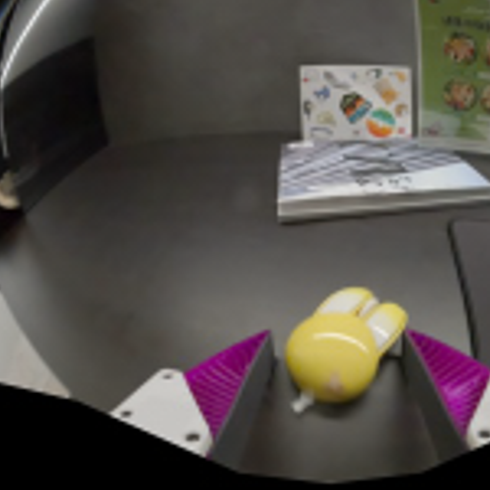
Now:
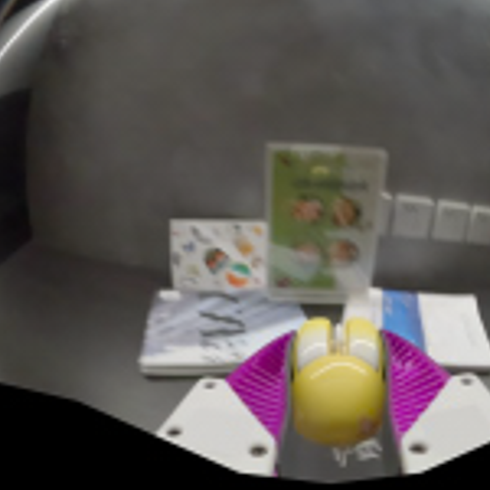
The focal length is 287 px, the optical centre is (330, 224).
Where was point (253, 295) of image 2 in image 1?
[400, 143]
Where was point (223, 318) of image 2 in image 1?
[375, 160]
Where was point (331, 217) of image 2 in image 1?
[484, 58]
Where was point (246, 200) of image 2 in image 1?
[386, 46]
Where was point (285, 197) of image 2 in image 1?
[437, 33]
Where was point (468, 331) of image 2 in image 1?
out of view
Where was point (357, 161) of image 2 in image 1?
out of view
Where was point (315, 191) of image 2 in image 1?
[466, 29]
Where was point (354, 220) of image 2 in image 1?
out of view
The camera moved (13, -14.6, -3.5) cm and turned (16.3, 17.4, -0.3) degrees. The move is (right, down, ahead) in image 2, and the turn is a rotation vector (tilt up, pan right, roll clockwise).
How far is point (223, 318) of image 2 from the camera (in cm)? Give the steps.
Match in image 1: (375, 160)
Lens distortion: too large to triangulate
Depth by eye: about 48.2 cm
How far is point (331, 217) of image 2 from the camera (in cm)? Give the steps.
Match in image 1: (484, 58)
Lens distortion: too large to triangulate
Depth by eye: about 53.6 cm
